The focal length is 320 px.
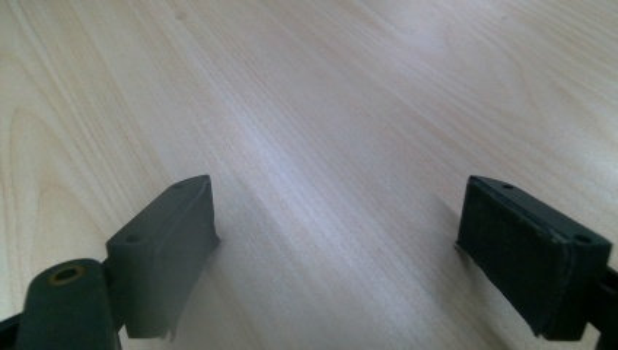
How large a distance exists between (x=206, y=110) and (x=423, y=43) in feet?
0.339

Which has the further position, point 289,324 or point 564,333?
point 289,324

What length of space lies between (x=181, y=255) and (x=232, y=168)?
49 millimetres

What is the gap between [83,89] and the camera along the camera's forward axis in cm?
13.5

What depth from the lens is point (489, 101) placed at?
5.13 inches

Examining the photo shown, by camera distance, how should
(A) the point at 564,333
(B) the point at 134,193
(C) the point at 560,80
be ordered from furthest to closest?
1. (C) the point at 560,80
2. (B) the point at 134,193
3. (A) the point at 564,333

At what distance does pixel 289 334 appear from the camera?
0.090 m

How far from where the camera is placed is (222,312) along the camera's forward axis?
9.2 cm

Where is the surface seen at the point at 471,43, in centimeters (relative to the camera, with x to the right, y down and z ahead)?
(7.6, -6.2, 14.7)

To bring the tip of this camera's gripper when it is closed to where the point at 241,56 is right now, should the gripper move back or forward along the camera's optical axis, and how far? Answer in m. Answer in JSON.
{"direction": "forward", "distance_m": 0.032}

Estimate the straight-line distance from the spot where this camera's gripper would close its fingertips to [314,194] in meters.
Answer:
0.007

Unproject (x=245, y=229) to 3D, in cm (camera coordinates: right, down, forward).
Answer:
(-2.1, 1.8, 10.5)

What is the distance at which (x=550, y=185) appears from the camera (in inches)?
4.39

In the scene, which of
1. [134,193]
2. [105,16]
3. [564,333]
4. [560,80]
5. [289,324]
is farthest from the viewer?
[105,16]

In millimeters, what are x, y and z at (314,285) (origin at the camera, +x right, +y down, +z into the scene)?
(2, 34, 96)

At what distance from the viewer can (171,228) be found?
66mm

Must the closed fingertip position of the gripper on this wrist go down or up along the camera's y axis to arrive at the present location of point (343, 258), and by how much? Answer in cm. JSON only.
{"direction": "down", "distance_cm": 2.0}

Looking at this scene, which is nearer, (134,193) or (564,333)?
(564,333)

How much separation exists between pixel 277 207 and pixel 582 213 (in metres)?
0.103

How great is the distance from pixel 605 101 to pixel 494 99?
45mm

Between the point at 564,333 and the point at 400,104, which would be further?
the point at 400,104

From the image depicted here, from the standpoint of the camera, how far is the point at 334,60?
0.468 feet

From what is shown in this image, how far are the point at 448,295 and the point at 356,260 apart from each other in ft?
0.094

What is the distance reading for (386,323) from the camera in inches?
3.58

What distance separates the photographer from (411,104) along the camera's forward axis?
0.130m

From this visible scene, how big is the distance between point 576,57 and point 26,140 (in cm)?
23.4

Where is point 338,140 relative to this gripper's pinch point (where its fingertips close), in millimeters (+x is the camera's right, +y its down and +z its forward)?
(3, -20, 9)
